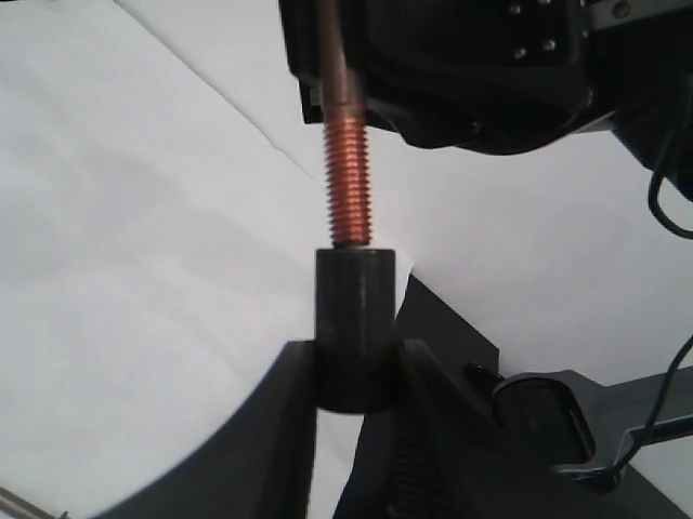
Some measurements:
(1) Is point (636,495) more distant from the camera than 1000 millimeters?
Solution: No
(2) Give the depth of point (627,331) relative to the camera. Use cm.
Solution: 69.0 centimeters
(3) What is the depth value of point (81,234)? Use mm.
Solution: 450 millimeters
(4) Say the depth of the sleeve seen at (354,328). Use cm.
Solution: 10.8 centimeters
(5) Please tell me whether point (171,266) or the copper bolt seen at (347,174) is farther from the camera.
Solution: Point (171,266)
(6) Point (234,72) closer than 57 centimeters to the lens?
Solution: No
